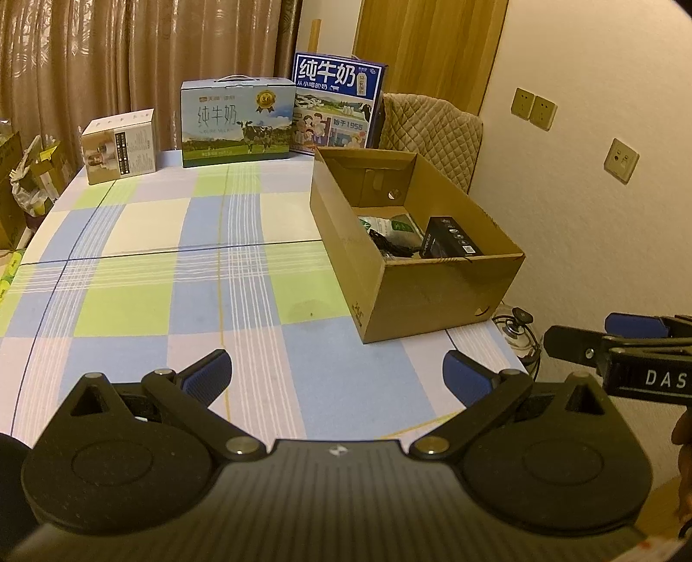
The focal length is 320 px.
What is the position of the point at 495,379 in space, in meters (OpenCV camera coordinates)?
(0.051, 0.034, 0.093)

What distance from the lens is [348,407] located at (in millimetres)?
330

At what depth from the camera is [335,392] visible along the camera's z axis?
341 mm

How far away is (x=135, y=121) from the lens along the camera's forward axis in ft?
1.883

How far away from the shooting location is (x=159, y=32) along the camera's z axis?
3.394 feet

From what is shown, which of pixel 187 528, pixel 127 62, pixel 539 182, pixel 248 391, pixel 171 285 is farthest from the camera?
pixel 127 62

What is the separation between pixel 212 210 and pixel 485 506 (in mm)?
620

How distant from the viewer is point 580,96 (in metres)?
0.585

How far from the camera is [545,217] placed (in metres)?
0.805

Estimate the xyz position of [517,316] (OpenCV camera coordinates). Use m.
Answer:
(0.396, 0.090, 0.637)

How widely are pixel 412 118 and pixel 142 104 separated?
129.6 centimetres

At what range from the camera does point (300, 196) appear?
65.7 centimetres

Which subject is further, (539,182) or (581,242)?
(539,182)

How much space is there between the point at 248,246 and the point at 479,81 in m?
0.946

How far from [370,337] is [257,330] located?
14.1 cm

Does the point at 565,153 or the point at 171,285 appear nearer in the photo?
the point at 171,285

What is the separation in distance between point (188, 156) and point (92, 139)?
252 mm

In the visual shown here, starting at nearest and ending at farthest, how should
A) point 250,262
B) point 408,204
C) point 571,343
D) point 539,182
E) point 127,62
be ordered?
point 571,343
point 250,262
point 408,204
point 539,182
point 127,62

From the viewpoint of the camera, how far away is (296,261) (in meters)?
0.504

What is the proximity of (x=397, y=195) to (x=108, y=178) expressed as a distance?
67.9cm

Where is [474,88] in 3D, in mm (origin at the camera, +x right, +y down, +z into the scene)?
(460, -634, 893)

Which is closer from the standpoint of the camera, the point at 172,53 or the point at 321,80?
the point at 321,80

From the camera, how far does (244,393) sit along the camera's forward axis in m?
0.323
